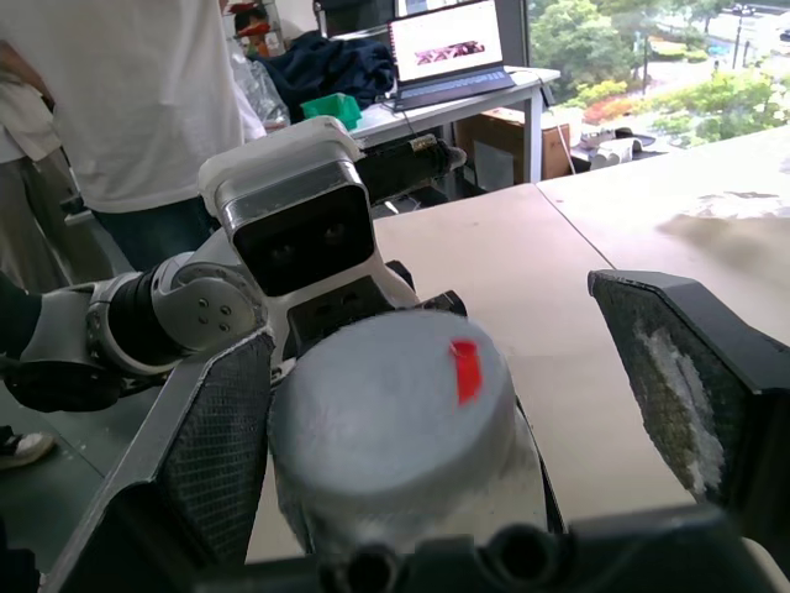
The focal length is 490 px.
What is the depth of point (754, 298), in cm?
38.2
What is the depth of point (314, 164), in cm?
14.3
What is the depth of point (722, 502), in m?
0.064
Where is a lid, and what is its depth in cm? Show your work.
Pixel: (393, 409)
Edge pixels: (270, 419), (515, 404)
Apparent size = √((515 - 270)² + (419 - 404)²) = 245 px
True size ≈ 4.6 cm
Distance from the camera = focal length · true size / apparent size = 490 · 4.6 / 245 = 9.2 cm
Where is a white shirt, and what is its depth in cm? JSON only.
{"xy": [137, 87], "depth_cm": 91.8}
